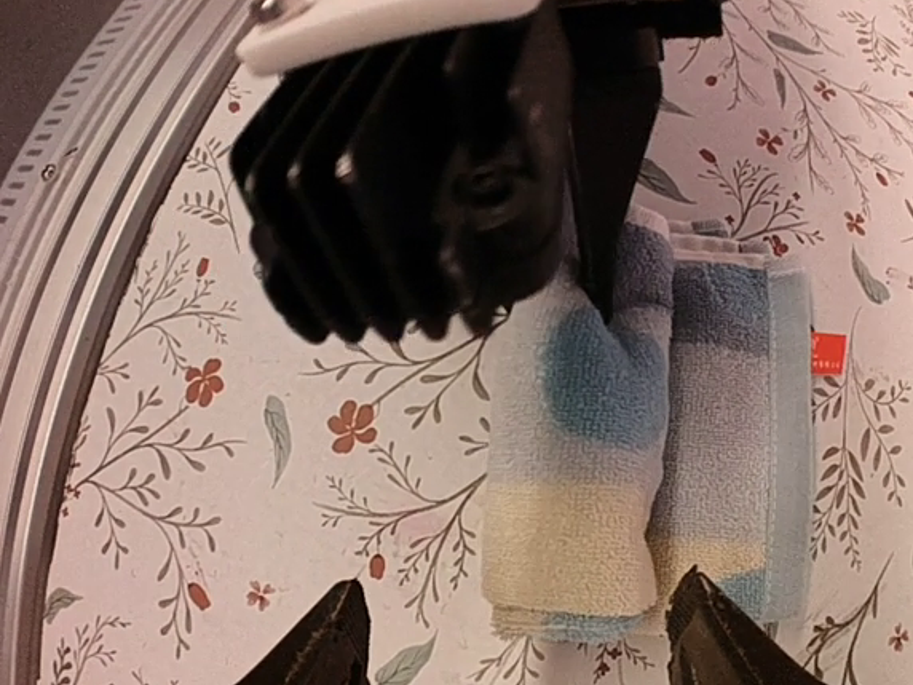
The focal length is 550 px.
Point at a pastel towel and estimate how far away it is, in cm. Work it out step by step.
Position in the image: (580, 382)
Edges: (492, 420), (665, 426)
Apparent size = sqrt((665 - 492)**2 + (426 - 420)**2) = 173 px
Real size ~ 4.6 cm
Distance from the camera = focal length * real size / apparent size = 550 * 4.6 / 173 = 14.6 cm
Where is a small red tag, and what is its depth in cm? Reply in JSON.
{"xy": [827, 345], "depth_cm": 19.0}
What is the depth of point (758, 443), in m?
0.16
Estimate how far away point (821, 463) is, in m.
0.17
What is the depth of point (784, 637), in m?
0.15
